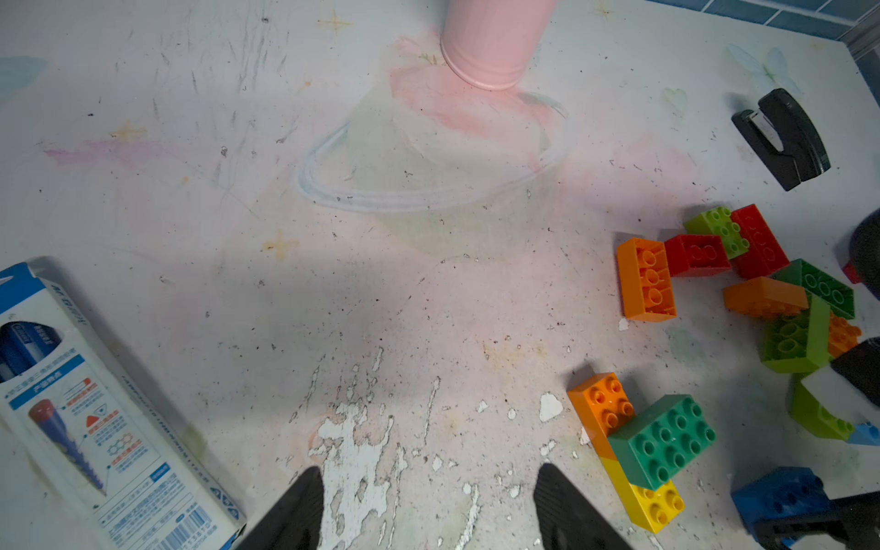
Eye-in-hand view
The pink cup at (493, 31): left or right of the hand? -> For the pink cup at (493, 31), it's right.
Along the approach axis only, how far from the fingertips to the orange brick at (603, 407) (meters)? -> 0.102m ahead.
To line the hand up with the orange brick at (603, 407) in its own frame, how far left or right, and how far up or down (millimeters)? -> The gripper should go 125mm to the right and 82mm down.
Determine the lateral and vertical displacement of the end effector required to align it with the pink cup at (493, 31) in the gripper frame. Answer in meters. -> The in-plane displacement from the gripper axis to the pink cup at (493, 31) amounts to 0.053m to the right and 0.155m up.
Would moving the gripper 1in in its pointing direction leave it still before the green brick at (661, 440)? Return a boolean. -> true
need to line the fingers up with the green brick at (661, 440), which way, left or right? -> Right, no doubt.
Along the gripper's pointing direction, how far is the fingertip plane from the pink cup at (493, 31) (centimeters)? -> Close to 26.3cm.
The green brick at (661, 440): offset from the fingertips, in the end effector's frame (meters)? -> In the end effector's own frame, reaching the green brick at (661, 440) takes a move of 0.151m to the right, 0.082m down and 0.076m forward.
